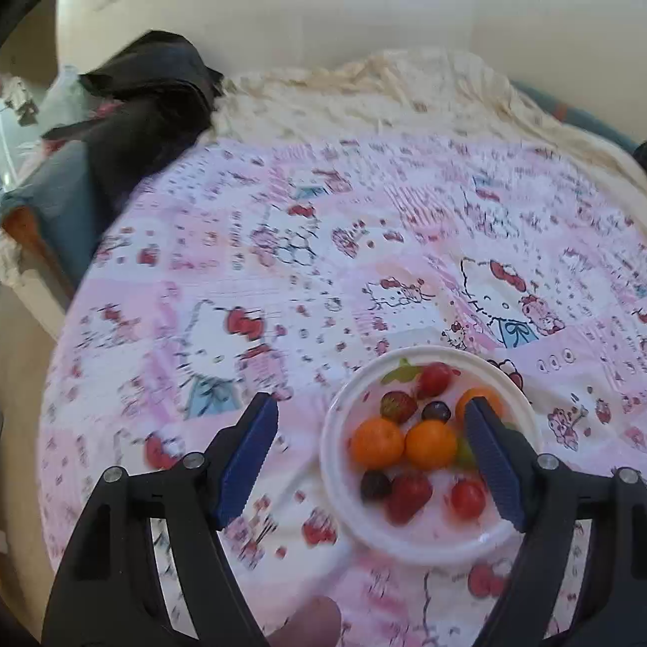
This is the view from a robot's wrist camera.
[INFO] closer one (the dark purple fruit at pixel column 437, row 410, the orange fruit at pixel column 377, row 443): The orange fruit.
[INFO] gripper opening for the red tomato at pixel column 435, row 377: 3.2cm.
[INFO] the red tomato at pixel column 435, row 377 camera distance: 28.0cm.
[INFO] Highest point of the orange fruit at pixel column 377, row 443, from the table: 1.7cm.
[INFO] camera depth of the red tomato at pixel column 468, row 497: 20.7cm.
